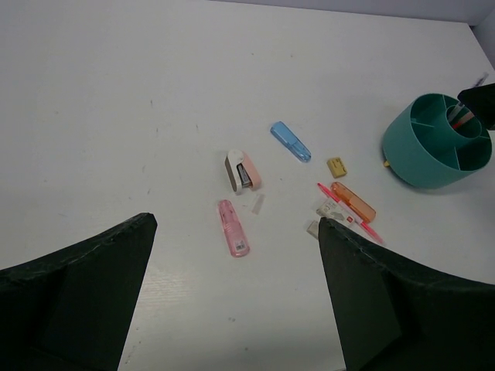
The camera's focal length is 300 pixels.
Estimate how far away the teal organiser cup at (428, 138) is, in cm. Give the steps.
Physical size ≈ 13.5 cm
Endpoints: (402, 112), (466, 175)
Apparent size = sqrt((466 - 402)^2 + (175 - 112)^2) = 90 px
Distance from the camera = focal length * physical size / apparent size = 300 * 13.5 / 90 = 45.0 cm
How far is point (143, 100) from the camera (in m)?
0.50
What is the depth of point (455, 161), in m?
0.46
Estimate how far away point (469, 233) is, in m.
0.52
